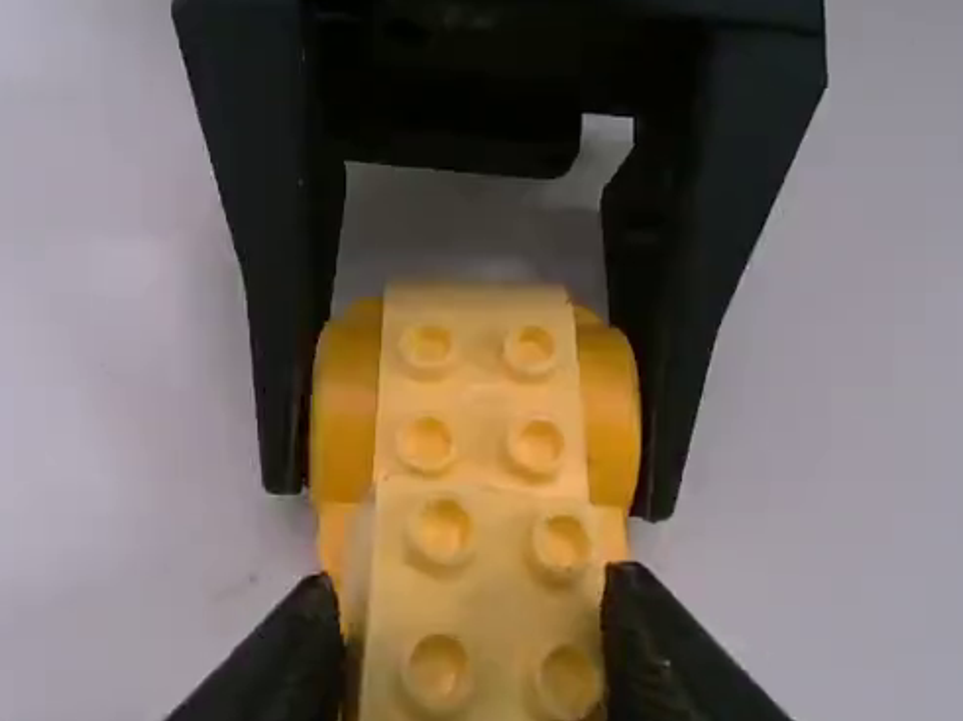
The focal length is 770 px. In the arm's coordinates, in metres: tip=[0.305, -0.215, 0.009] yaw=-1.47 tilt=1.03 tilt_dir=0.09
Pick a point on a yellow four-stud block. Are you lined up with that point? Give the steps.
Yellow four-stud block: pixel (498, 623)
Going straight down, the gripper lands at: (474, 610)
Offset right in the picture ≈ 0.002 m
Offset up in the picture ≈ -0.003 m
Picture right, in the arm's axes = (cos(yaw), sin(yaw)) = (cos(-1.47), sin(-1.47)) = (0.101, -0.995)
Picture up, in the arm's axes = (-sin(yaw), cos(yaw)) = (0.995, 0.101)
Move = offset right * picture right + offset up * picture up = 0.002 * (0.101, -0.995) + (-0.003) * (0.995, 0.101) = (-0.003, -0.002) m
Target = tip + move = (0.305, -0.215) + (-0.003, -0.002) = (0.302, -0.217) m
Distance to move = sqrt((-0.003)^2 + (-0.002)^2) = 0.004 m
Lined up (within 0.02 m)? 0.004 < 0.02, so yes
